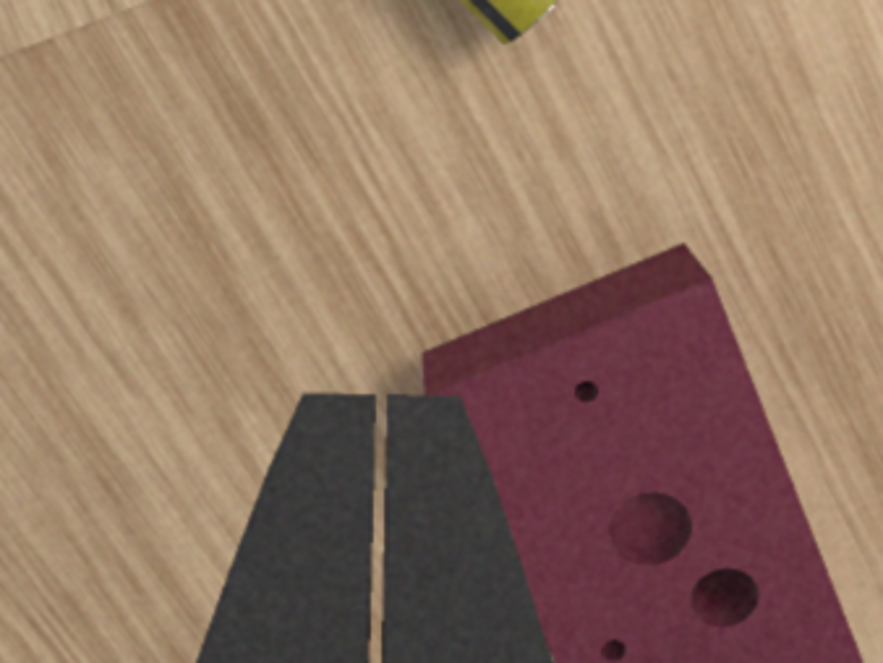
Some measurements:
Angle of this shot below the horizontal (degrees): 67
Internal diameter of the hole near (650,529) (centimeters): 2
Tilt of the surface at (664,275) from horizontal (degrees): 90
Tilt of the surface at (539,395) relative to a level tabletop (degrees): 0
